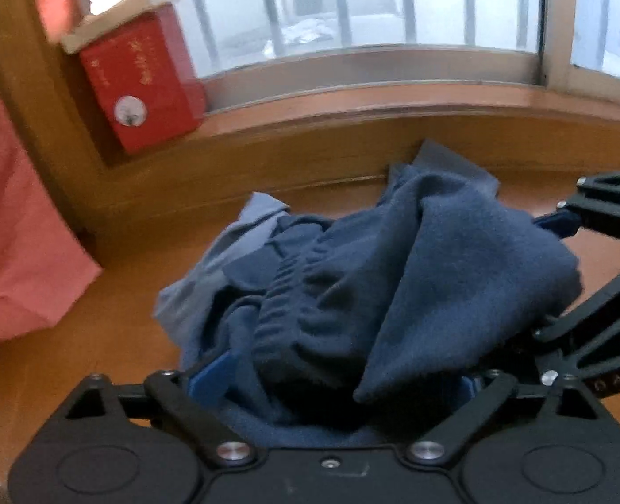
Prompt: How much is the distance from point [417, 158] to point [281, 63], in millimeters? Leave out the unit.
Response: 208

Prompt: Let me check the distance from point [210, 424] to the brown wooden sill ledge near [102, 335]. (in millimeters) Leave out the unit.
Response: 276

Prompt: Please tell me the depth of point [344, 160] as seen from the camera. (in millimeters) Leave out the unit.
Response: 330

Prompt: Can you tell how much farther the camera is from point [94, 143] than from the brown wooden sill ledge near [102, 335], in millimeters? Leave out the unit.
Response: 50

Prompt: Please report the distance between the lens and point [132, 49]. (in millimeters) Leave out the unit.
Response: 271

